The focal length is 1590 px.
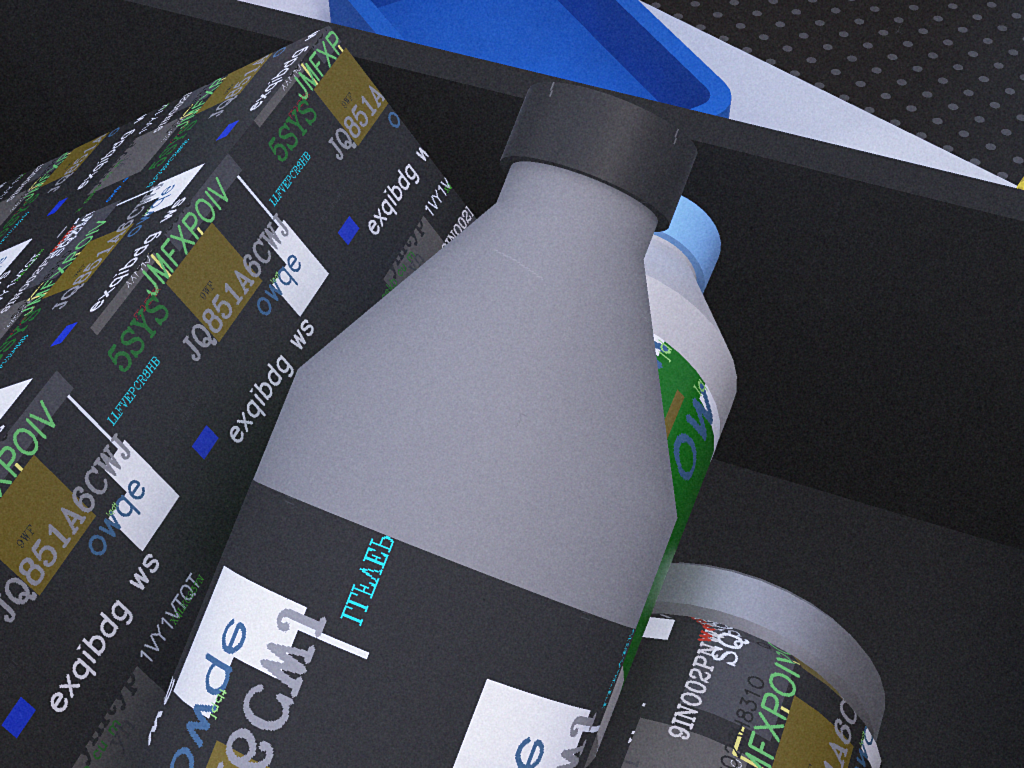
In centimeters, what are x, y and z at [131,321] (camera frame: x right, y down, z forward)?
(-7.5, -1.2, 31.5)

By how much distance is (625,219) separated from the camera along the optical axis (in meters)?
0.251

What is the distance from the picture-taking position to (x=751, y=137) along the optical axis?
39.3 cm

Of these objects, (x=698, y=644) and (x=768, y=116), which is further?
(x=768, y=116)

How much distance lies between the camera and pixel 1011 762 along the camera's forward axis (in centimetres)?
40.9

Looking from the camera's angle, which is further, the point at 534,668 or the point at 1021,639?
the point at 1021,639

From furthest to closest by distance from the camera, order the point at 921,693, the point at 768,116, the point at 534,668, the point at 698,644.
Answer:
1. the point at 768,116
2. the point at 921,693
3. the point at 698,644
4. the point at 534,668

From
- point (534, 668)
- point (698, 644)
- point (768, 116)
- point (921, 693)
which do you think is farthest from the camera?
point (768, 116)

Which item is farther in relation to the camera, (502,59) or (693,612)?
(502,59)

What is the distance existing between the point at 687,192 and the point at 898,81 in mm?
1510

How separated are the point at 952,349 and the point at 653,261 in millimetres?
102

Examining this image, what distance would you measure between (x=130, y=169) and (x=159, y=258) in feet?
0.227

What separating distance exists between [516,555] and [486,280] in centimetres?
4.3

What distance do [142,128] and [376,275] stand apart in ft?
0.279

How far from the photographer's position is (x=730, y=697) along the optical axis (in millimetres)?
329

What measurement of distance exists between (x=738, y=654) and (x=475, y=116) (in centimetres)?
16.0

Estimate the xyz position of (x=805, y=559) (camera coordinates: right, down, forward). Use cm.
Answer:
(8.3, 5.0, 45.1)

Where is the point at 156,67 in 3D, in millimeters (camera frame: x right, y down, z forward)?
(-100, -89, 445)

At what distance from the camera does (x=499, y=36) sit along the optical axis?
2.021ft

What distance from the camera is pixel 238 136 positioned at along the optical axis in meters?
0.348

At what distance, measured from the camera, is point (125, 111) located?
1.521 feet

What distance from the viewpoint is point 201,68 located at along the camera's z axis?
1.441ft

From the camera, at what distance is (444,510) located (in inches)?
8.83
